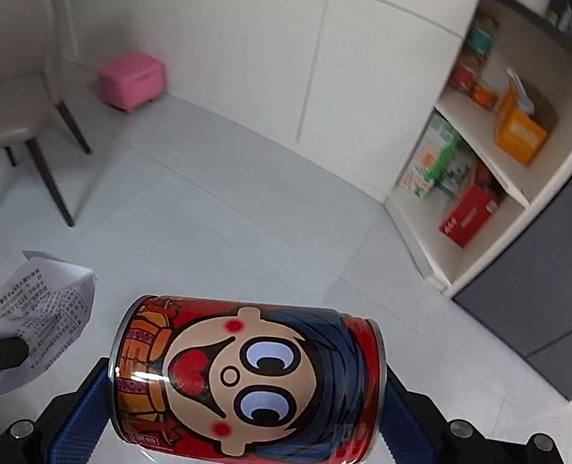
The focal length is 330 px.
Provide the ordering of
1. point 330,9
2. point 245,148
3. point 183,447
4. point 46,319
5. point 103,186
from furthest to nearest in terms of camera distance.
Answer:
point 245,148 > point 103,186 > point 330,9 > point 46,319 > point 183,447

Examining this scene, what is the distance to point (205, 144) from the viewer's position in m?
1.328

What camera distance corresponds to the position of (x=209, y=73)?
133.4 centimetres

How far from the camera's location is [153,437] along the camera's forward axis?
80 mm

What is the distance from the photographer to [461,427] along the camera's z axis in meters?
0.066

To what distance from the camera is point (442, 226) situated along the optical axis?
1.159 meters

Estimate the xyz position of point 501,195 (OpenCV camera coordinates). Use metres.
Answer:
(0.756, -0.149, 0.973)

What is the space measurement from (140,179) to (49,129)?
715 millimetres

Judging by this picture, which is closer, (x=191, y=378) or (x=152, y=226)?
(x=191, y=378)

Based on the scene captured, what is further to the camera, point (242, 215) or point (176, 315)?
point (242, 215)

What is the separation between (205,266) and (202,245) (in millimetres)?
77

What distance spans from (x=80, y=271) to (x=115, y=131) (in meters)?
1.468

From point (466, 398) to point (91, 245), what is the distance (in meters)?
1.324

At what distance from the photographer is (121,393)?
80 mm

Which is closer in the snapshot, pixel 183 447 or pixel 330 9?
pixel 183 447

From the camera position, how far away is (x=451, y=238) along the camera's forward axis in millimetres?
1157

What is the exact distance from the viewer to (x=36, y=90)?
2.506ft

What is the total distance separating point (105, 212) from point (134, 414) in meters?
1.128

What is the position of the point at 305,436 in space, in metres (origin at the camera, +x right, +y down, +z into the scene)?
(0.007, 0.056, 0.079)

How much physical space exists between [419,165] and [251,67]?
0.743 m

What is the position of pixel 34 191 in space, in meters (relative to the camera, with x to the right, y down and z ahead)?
(-1.002, -0.199, 1.050)

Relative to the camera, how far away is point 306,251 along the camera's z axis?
3.537ft

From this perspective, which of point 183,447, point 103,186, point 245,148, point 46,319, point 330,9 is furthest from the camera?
point 245,148
